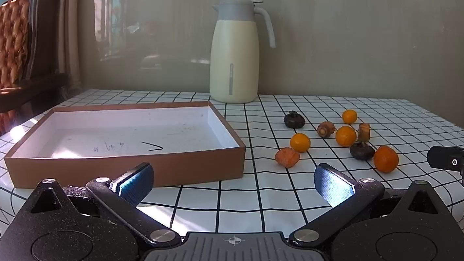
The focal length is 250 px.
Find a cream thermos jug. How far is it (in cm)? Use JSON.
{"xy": [234, 60], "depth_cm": 60.7}
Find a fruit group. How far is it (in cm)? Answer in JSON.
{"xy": [345, 136], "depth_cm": 39.8}
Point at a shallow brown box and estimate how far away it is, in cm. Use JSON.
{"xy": [188, 143], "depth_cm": 40.1}
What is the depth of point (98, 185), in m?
0.09
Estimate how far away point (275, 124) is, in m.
0.51
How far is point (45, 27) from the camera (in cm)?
57.9
